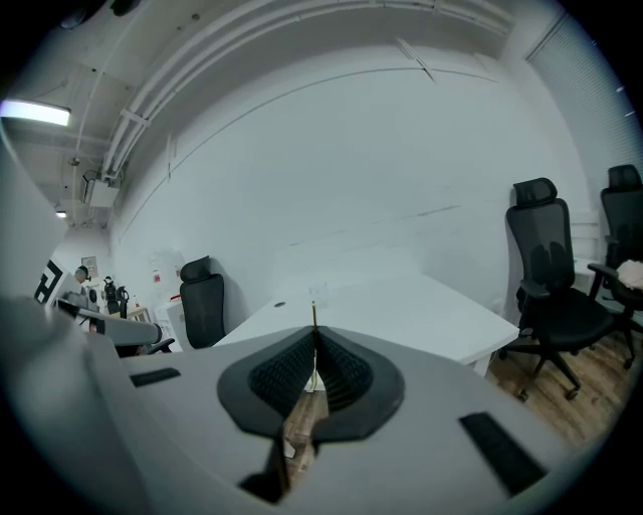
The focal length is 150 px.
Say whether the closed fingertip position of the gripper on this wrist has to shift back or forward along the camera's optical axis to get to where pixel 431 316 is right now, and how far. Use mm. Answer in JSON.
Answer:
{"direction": "forward", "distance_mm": 263}

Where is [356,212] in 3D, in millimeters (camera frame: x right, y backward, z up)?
(190, -798, 224)

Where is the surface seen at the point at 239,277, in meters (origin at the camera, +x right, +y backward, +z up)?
(-0.577, -0.992, -0.164)

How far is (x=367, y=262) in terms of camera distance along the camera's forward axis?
0.811 m

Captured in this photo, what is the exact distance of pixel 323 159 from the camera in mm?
802

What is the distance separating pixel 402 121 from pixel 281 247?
42.66 inches

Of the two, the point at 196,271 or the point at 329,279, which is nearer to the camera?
the point at 329,279

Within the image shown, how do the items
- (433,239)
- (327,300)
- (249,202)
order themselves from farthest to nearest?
1. (249,202)
2. (433,239)
3. (327,300)

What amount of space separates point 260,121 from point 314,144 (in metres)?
0.508

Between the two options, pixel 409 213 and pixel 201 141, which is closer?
pixel 409 213

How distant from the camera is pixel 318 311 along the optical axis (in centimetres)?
62.0

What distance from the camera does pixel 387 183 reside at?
74.7 cm

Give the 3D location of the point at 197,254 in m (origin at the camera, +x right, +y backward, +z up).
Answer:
(-1.045, -1.075, -0.010)

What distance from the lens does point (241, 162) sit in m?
0.910

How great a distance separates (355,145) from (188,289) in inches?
61.88

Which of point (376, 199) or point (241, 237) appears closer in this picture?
point (376, 199)

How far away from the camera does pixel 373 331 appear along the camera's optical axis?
0.395 m

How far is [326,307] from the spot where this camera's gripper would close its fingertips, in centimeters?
56.8

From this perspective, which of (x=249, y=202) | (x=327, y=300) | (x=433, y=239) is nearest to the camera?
(x=327, y=300)

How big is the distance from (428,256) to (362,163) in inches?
25.14

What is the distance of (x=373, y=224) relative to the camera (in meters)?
0.786

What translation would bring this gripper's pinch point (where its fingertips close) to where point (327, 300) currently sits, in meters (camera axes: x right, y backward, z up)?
(0.033, -0.555, -0.154)

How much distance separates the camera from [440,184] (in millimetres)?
683

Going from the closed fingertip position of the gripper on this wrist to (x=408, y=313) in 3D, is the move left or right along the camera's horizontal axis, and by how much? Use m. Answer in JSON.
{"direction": "right", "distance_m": 0.285}

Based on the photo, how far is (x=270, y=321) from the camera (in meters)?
0.621

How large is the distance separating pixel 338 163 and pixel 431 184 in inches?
21.38

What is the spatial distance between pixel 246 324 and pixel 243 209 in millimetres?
718
